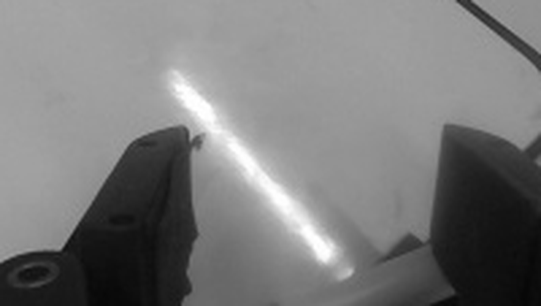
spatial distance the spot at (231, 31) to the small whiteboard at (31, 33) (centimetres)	5
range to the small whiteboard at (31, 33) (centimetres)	14
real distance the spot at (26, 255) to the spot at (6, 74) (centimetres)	7
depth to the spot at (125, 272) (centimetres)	7
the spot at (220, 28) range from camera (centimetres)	15
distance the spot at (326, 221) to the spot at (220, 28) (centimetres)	6
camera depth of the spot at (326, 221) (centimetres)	12
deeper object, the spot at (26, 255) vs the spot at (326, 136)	spot at (326, 136)
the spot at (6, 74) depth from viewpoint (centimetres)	13
